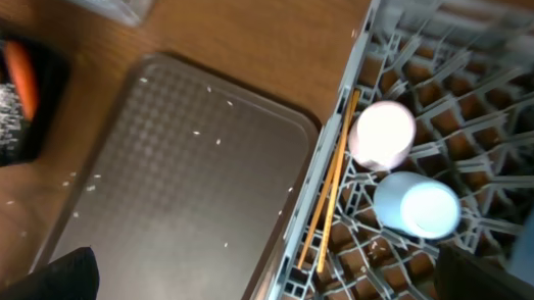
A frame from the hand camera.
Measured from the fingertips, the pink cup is 28.0 cm away.
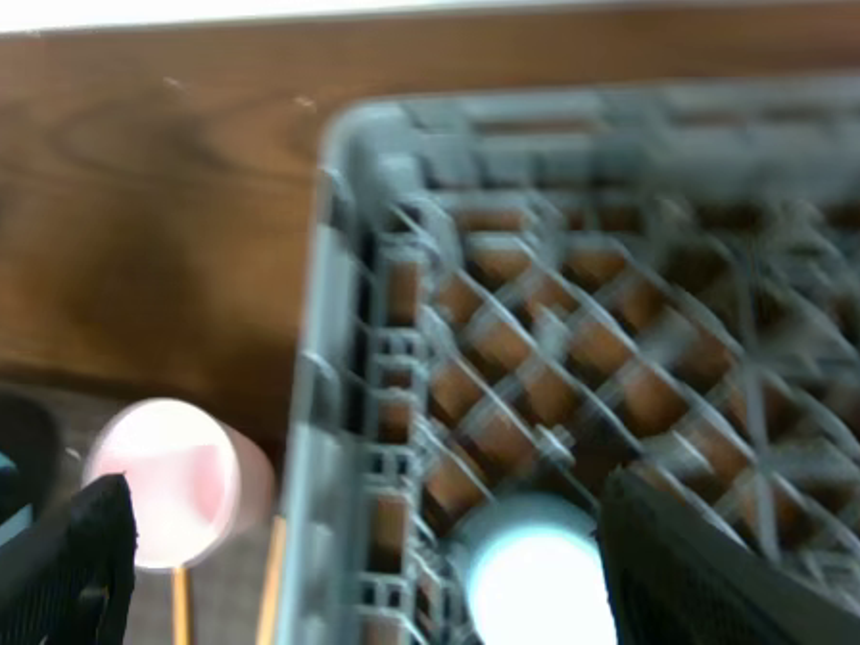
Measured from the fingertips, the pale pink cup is 26.0 cm away.
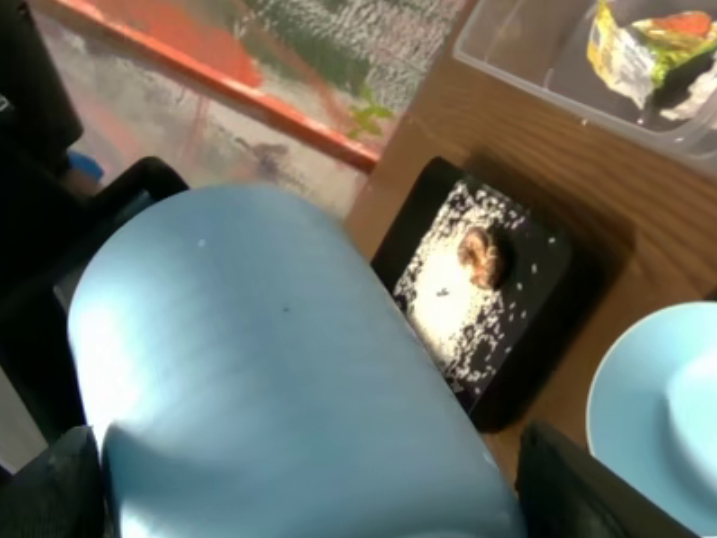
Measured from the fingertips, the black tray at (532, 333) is 36.3 cm away.
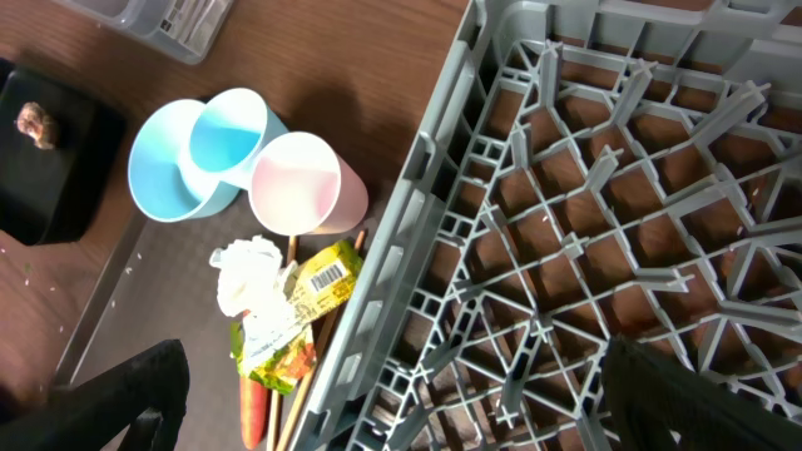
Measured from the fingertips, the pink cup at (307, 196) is 25.8 cm away.
